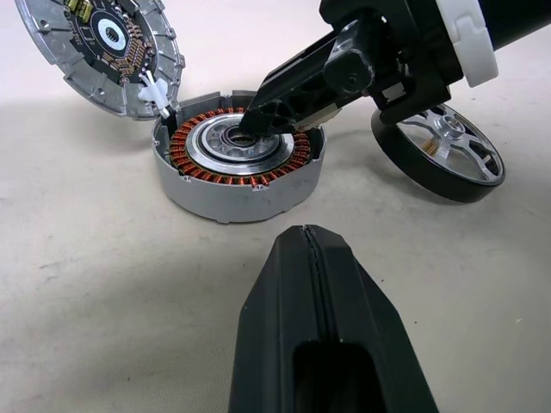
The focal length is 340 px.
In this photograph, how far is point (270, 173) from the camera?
6.54 inches

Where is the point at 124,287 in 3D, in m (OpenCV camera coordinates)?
(-0.061, 0.032, 0.139)

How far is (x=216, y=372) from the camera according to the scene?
0.118 meters

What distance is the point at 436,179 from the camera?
176 millimetres

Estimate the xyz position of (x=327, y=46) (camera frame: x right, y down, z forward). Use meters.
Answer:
(0.022, -0.065, 0.136)

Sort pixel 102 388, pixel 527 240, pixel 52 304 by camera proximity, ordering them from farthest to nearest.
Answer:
pixel 527 240 > pixel 52 304 > pixel 102 388

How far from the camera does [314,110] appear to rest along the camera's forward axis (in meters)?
0.145

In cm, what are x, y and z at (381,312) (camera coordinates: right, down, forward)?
(2.1, 2.0, 6.5)

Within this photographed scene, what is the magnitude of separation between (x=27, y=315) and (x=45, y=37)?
0.357 ft

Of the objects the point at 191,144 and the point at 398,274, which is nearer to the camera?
the point at 398,274

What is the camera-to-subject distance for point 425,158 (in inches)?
6.82

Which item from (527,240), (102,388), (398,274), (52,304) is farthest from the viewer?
(527,240)

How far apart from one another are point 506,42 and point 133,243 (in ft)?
0.545

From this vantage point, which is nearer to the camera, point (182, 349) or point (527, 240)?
point (182, 349)

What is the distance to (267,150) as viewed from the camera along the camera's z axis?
177 mm

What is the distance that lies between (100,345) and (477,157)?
8.06 inches

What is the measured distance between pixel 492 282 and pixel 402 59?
0.106 metres

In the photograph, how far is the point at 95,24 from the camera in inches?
6.41

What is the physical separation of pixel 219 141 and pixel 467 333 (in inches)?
5.61

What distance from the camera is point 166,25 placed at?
0.663 ft

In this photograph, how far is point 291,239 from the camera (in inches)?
3.41

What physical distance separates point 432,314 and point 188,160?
13.1 cm

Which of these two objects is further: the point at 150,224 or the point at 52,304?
the point at 150,224
